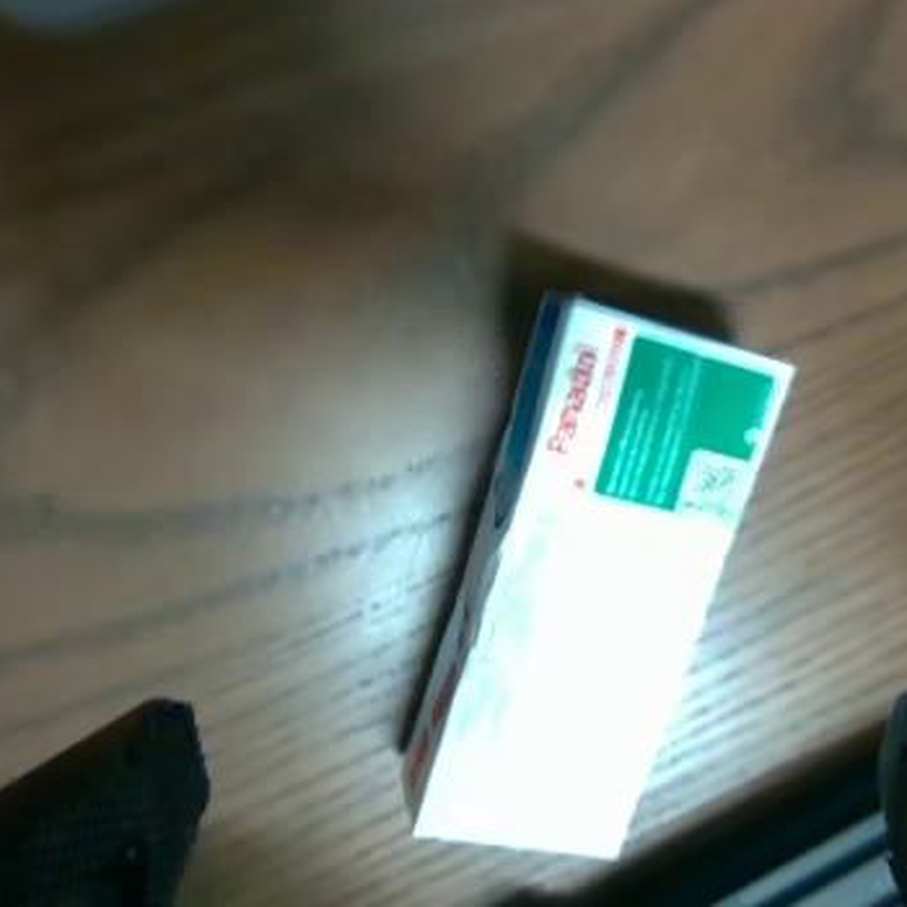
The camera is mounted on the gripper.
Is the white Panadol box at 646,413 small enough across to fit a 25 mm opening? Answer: no
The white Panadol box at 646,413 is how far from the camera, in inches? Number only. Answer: 7
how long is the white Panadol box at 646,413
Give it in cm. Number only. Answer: 12
